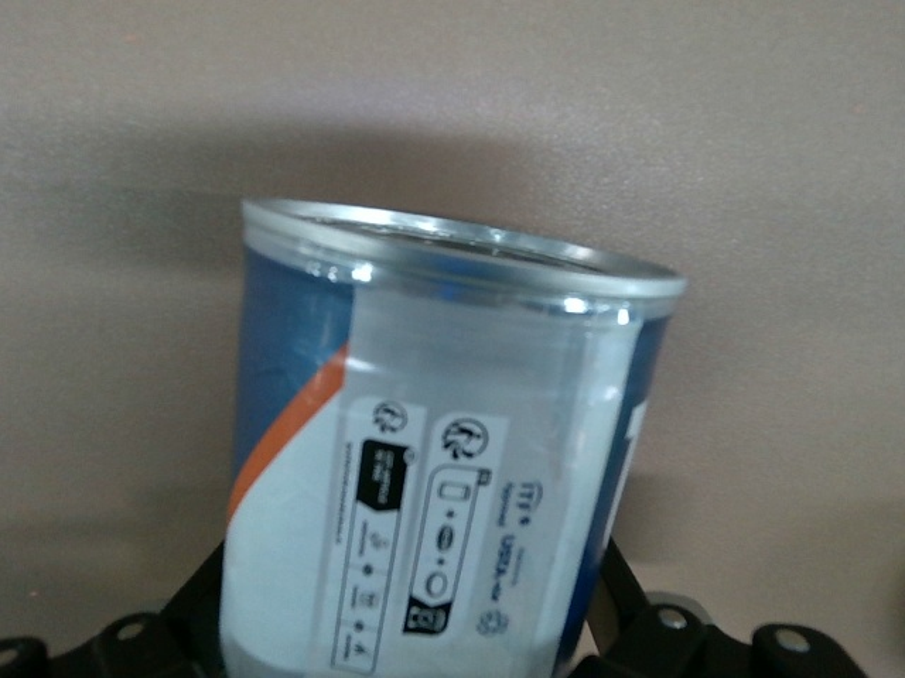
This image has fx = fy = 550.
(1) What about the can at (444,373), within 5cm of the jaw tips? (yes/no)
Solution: No.
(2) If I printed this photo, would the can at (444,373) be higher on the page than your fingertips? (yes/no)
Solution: Yes.
